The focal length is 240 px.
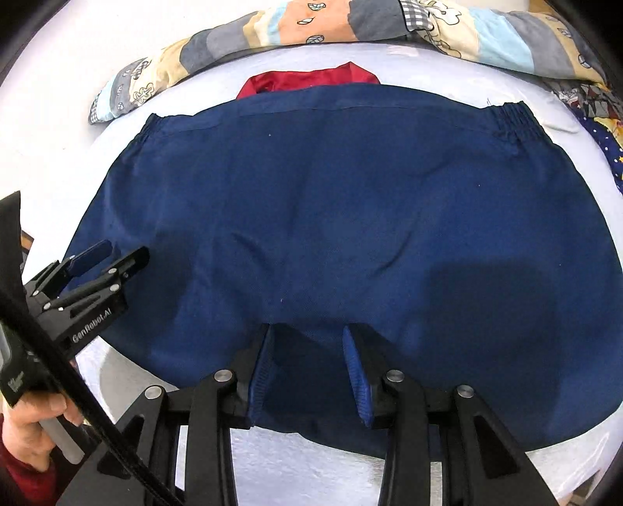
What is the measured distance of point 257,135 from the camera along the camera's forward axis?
0.189 meters

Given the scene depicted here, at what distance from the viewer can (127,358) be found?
150 mm

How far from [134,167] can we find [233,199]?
0.213 metres

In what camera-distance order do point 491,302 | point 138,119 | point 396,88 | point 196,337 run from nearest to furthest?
point 491,302, point 196,337, point 396,88, point 138,119

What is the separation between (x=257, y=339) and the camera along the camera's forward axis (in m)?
0.100

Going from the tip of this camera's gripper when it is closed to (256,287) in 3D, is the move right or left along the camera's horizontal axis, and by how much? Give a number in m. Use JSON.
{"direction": "left", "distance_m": 0.031}

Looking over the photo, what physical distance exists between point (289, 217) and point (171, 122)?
0.267 metres

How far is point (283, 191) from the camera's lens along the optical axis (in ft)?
0.515

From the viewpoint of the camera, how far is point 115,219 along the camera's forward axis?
0.678 feet

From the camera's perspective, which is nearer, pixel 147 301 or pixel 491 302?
pixel 491 302

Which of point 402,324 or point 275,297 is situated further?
point 275,297

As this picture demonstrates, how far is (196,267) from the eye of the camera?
0.506 feet

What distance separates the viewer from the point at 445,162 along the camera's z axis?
13.4 cm

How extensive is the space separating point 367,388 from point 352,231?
0.294 feet

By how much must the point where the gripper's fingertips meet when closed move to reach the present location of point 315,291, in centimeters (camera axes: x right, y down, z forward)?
(0.4, -2.3, 0.2)

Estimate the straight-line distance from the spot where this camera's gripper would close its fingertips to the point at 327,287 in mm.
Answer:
27

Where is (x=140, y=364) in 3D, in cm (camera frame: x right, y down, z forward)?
(-13.2, 7.6, 14.4)

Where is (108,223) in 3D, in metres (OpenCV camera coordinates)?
(-0.239, -0.053, 0.210)

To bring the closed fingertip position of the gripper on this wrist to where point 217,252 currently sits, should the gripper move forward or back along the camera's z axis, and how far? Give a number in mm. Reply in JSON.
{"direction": "forward", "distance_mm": 25}

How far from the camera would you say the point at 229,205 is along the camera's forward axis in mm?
164

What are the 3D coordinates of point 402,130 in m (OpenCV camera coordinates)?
(0.072, -0.103, 0.149)

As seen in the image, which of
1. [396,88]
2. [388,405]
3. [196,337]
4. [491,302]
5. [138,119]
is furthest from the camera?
[138,119]

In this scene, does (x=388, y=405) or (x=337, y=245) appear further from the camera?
(x=337, y=245)

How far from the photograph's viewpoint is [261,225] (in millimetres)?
152

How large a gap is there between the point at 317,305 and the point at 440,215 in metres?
0.090

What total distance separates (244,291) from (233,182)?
8.9 cm

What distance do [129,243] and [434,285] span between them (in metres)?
0.253
